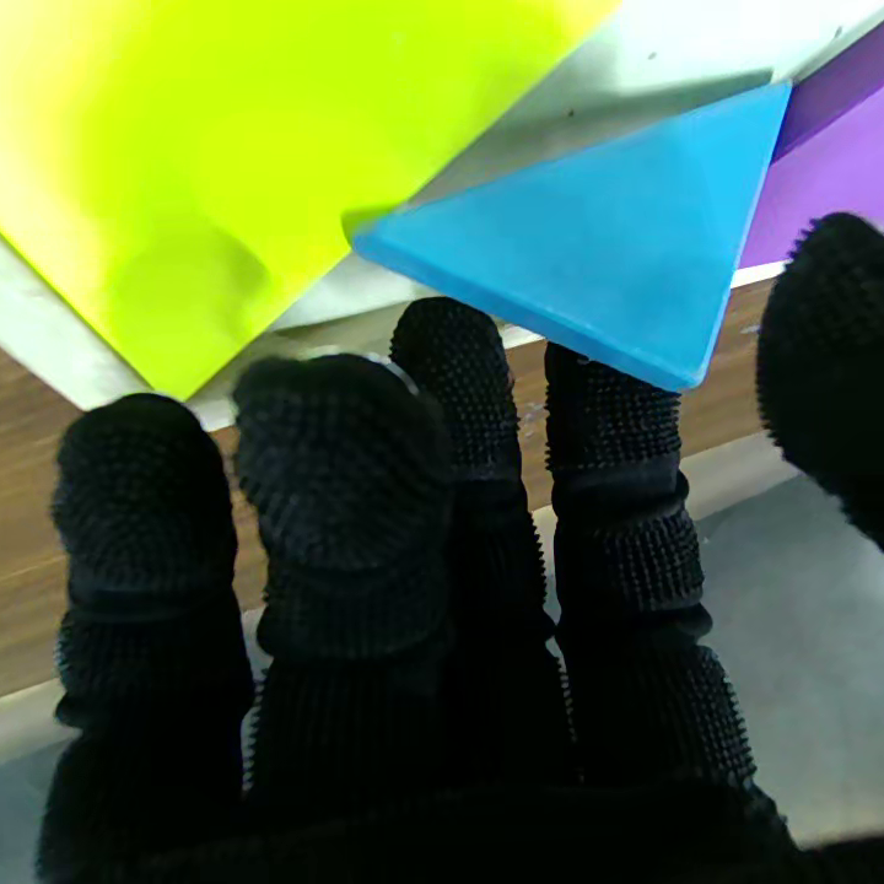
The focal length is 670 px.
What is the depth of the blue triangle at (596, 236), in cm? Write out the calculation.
Real span ≈ 3.2 cm
Opposite edges: (568, 155), (646, 381)
Span in pixels = √((646 − 568)² + (381 − 155)²) = 239 px
Distance = focal length × real span ÷ span in pixels = 670 × 3.2 ÷ 239 = 9.0 cm
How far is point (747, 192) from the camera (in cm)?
9.4
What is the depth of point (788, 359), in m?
0.071
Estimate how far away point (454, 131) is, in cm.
7.3
